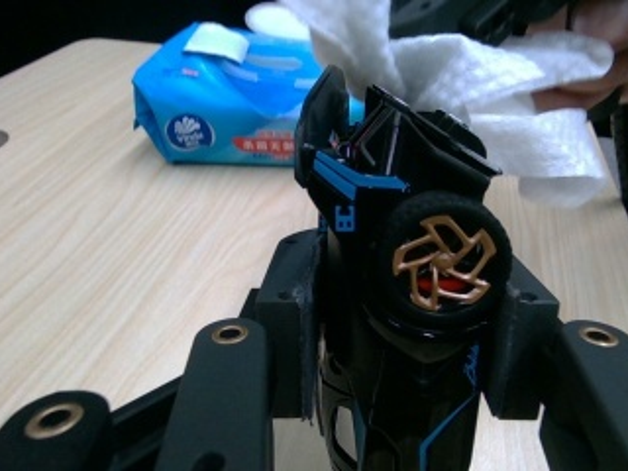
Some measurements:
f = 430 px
The photo places the black toy car at x=405, y=265 at a depth of 2.9 inches.
In camera coordinates, the point at x=448, y=258 has a depth of 2.9 inches.
Looking through the camera, the gold-spoked wheel at x=444, y=260 is about 2.9 inches away.
